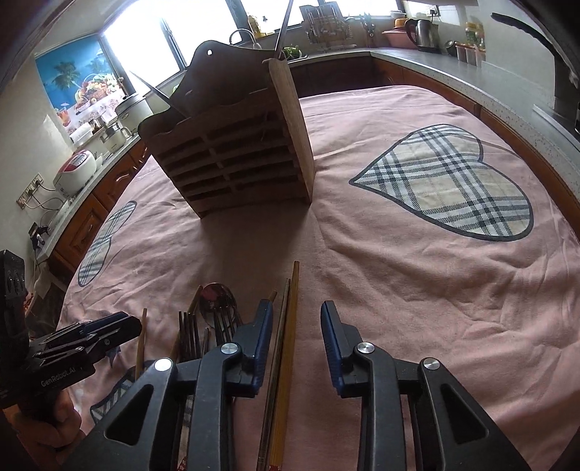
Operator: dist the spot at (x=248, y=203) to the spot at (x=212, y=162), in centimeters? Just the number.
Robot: 6.0
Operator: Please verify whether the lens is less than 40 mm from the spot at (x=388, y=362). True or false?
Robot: False
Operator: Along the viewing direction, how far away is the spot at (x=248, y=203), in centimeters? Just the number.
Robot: 23.2
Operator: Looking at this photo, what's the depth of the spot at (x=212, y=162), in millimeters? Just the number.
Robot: 191
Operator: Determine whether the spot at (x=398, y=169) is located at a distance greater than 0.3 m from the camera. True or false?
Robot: False
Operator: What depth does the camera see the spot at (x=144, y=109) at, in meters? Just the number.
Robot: 1.159
